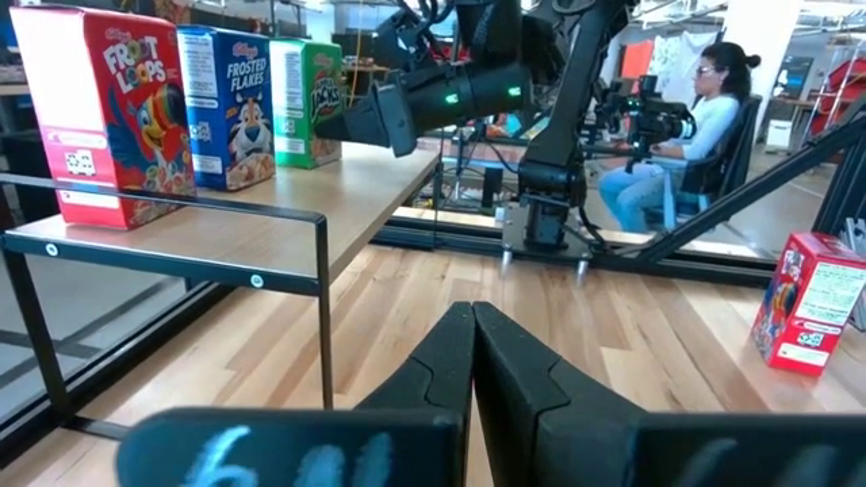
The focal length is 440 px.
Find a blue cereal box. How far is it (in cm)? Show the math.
Location: (223, 54)
Edge pixels: (223, 30), (231, 190)
Apparent size = sqrt((231 - 223)^2 + (190 - 30)^2) = 160 px
True size: about 11.8 cm
Distance = focal length * true size / apparent size = 440 * 11.8 / 160 = 32.5 cm
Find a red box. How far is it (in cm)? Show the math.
Location: (819, 279)
Edge pixels: (782, 368), (836, 238)
Apparent size = sqrt((836 - 782)^2 + (368 - 238)^2) = 141 px
True size: about 13.6 cm
Distance = focal length * true size / apparent size = 440 * 13.6 / 141 = 42.4 cm
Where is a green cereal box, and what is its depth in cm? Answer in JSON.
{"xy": [305, 61], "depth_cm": 41.3}
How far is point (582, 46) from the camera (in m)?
0.542
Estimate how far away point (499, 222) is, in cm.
74.1
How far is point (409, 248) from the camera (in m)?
0.663
